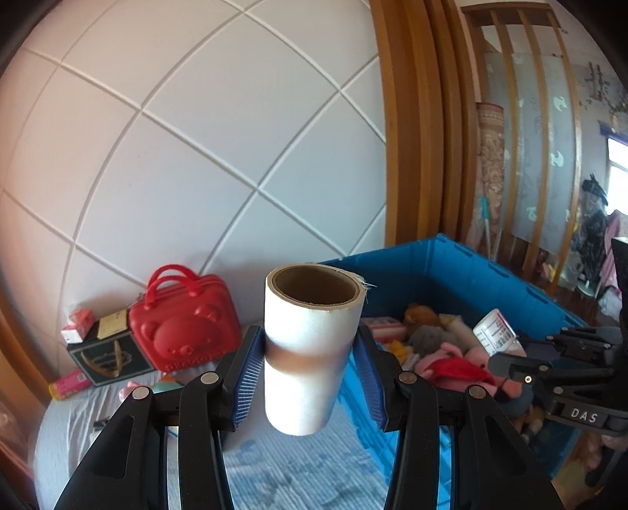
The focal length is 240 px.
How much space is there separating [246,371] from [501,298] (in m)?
0.574

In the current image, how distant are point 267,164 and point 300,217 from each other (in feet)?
0.661

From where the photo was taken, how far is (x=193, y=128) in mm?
512

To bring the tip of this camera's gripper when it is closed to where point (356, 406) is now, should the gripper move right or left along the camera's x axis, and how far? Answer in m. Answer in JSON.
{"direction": "right", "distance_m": 0.074}

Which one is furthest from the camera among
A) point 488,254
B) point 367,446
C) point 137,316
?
point 488,254

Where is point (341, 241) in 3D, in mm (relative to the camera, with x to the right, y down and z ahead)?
(113, -98, 865)

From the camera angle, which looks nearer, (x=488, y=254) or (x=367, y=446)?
(x=367, y=446)

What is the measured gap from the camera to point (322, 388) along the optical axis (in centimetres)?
10.6

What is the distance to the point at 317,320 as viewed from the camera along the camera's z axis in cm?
8.8

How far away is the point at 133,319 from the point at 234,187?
457 millimetres

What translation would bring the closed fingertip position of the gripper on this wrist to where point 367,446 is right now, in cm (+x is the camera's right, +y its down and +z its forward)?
(9.8, 26.9, 19.2)

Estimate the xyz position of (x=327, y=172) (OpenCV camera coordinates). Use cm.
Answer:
(5.5, -30.9, 73.3)

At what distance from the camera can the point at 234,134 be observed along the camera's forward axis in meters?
0.568

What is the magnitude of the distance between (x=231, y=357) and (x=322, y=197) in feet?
2.387

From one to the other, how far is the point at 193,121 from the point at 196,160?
11.4 cm

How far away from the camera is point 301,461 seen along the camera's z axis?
0.392 metres

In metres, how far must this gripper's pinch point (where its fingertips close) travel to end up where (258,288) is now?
0.687

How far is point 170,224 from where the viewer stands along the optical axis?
59.0 centimetres

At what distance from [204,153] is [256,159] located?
0.495 ft

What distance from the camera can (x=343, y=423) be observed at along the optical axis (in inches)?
18.53

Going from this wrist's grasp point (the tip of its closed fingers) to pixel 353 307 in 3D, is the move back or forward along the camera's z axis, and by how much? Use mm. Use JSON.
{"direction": "back", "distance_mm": 34}

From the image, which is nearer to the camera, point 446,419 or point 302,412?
point 446,419

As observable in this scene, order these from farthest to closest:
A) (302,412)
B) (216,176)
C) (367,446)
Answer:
(216,176), (367,446), (302,412)

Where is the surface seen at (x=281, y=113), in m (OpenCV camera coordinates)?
(-0.083, -0.448, 0.596)

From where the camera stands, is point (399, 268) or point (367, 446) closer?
point (367, 446)

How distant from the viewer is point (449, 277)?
0.588 m

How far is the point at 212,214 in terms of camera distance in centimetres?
63.6
